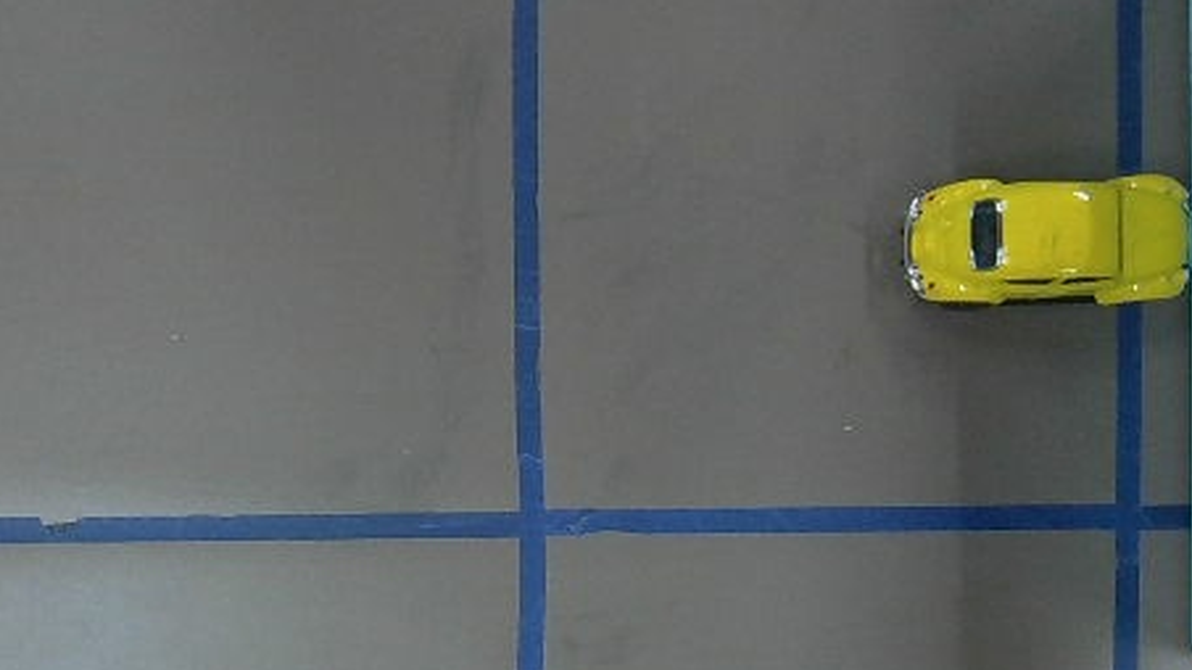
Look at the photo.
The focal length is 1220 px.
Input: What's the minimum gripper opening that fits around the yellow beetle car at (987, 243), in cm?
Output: 4.3 centimetres.
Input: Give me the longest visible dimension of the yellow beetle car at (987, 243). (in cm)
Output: 10.2 centimetres.
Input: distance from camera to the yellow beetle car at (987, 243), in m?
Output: 0.446 metres.
